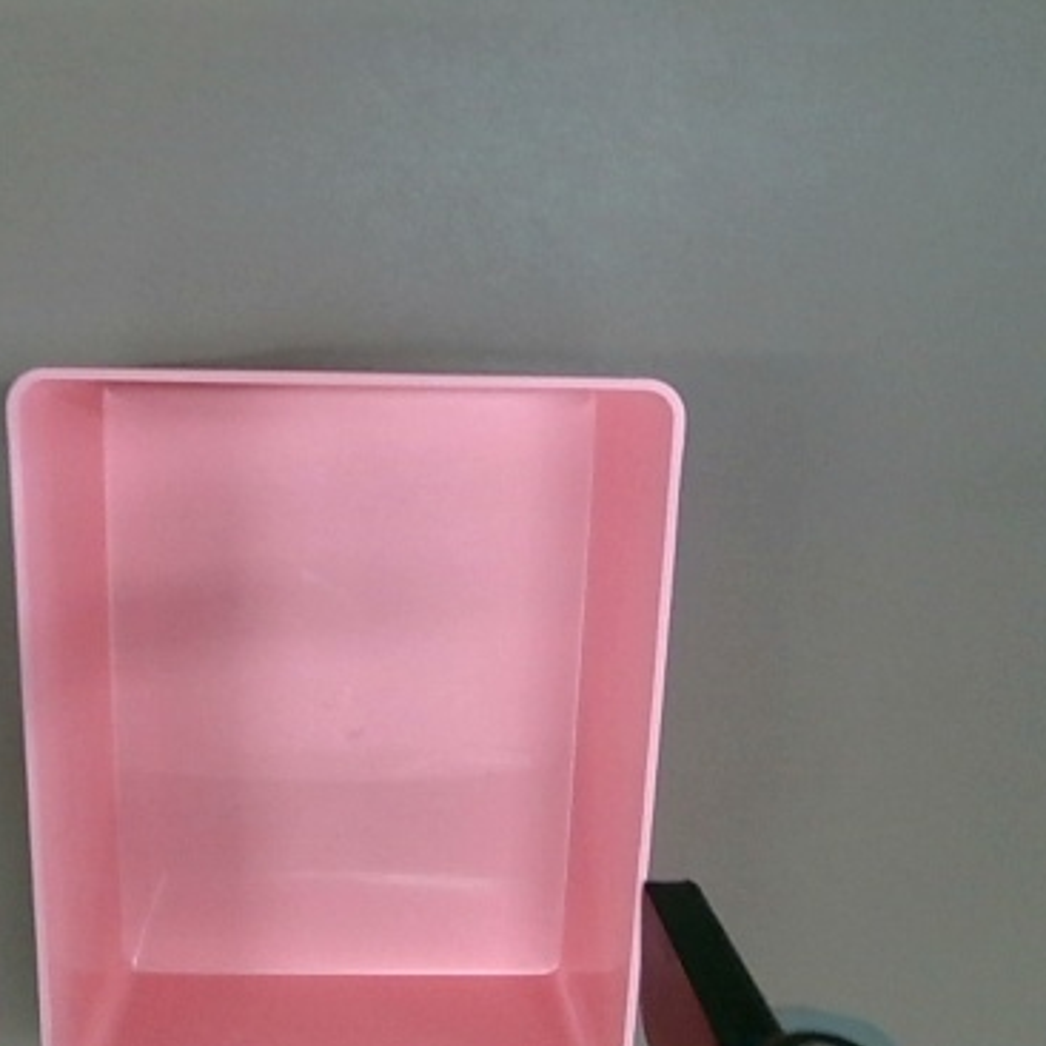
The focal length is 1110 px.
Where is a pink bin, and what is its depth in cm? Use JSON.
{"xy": [55, 753], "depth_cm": 44.5}
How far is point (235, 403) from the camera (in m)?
0.486
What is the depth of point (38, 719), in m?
0.422
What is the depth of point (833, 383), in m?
0.490
